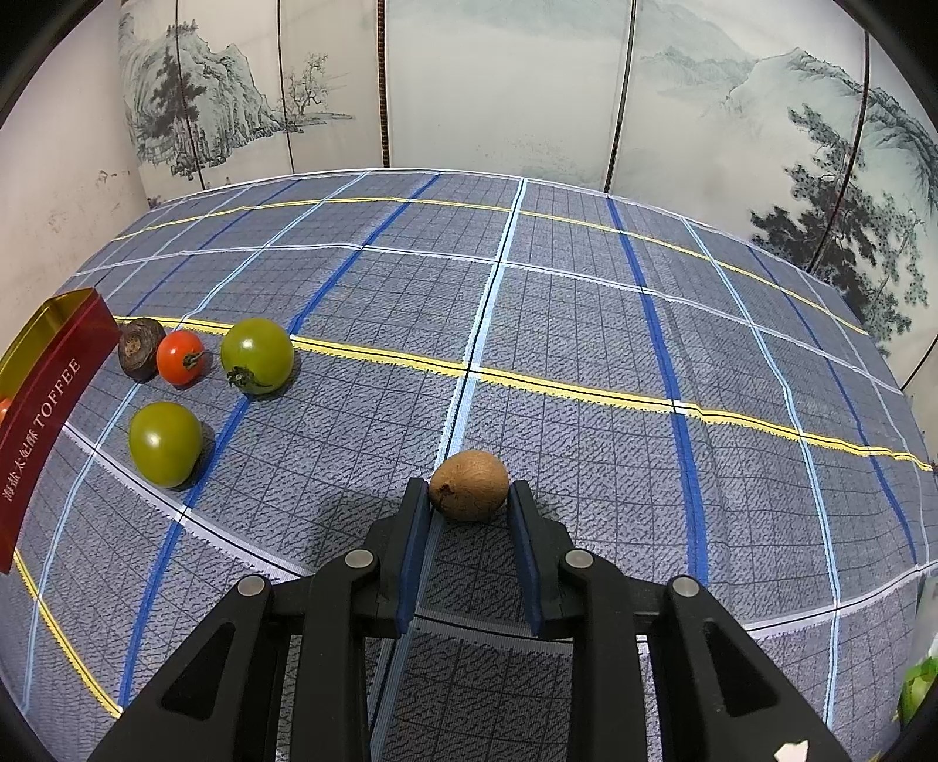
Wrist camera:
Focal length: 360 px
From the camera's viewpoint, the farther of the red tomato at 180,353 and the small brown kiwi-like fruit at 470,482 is the red tomato.
